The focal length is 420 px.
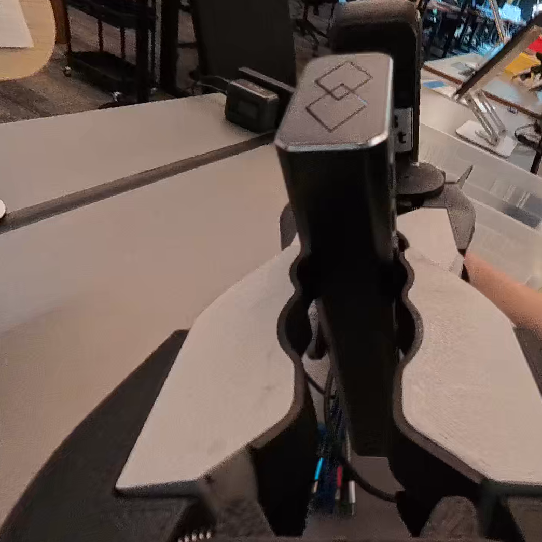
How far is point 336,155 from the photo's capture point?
9.0 cm

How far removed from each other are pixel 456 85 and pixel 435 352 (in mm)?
1889

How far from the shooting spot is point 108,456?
0.073 metres

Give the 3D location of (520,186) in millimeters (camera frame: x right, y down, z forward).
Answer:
(384, -129, 573)

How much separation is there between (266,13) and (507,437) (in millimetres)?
1234

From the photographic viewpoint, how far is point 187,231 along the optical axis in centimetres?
46.6

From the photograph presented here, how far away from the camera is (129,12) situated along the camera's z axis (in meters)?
2.291

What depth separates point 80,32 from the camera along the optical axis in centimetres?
311.7

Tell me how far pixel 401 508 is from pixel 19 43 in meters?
0.432

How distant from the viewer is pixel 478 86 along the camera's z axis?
1065 millimetres

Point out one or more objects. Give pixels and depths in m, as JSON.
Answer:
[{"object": "small black box", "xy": [252, 106], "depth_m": 0.689}, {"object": "long black USB hub", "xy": [344, 257], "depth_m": 0.109}, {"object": "grey table", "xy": [75, 241], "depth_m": 0.422}]

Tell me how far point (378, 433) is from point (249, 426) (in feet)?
0.344

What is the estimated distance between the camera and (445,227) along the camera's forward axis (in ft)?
0.591

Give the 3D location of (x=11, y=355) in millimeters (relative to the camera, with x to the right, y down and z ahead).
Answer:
(-164, 57, 321)

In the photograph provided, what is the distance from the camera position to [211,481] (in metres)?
0.066
